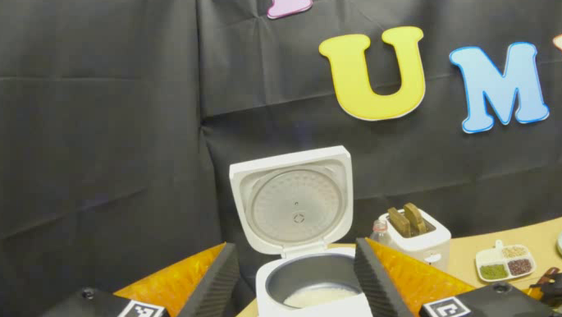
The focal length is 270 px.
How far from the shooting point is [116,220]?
2.172ft

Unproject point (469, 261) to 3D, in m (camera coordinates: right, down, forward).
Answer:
(0.502, 0.342, 0.527)

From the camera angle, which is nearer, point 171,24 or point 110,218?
point 110,218

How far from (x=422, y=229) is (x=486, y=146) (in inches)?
16.10

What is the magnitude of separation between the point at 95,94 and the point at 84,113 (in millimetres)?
78

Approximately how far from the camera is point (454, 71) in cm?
65.0

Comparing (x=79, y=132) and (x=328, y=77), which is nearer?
(x=79, y=132)

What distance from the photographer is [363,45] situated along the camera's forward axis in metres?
0.742

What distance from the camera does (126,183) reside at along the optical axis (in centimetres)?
71.2

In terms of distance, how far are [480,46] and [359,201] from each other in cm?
73.4

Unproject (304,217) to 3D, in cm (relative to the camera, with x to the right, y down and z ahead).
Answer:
(5.3, 15.3, 58.1)

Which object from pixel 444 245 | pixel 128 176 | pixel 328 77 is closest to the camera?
pixel 444 245

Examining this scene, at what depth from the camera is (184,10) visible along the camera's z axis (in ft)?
3.000

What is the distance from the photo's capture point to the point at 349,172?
1.770ft

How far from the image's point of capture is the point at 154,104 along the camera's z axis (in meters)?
0.821

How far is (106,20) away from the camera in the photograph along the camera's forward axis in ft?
1.990

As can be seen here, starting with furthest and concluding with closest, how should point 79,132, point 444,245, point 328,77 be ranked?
point 328,77, point 79,132, point 444,245

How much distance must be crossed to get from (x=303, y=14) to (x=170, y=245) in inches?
41.50

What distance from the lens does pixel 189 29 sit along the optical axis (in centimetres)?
95.0

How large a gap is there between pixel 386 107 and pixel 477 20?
494 millimetres

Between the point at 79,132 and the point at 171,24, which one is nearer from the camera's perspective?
the point at 79,132

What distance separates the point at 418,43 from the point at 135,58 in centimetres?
95.0

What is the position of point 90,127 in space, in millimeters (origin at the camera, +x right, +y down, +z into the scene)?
(-555, -81, 610)
